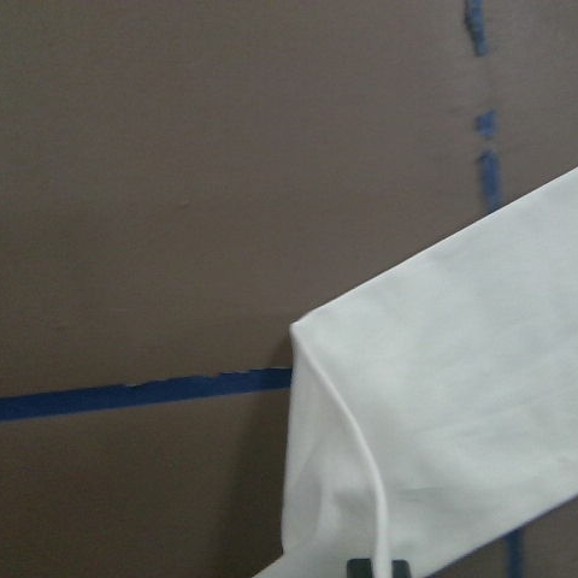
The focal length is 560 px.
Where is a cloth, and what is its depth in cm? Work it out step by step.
Position in the image: (540, 352)
Edge pixels: (442, 242), (576, 495)
Span in the image = √((576 − 442)² + (495 − 242)²) = 286 px
Real span ≈ 14.0 cm
Distance = focal length × real span ÷ span in the image = 560 × 14.0 ÷ 286 = 27.4 cm
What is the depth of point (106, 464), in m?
0.241
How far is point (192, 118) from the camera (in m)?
0.265
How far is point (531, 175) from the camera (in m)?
0.293
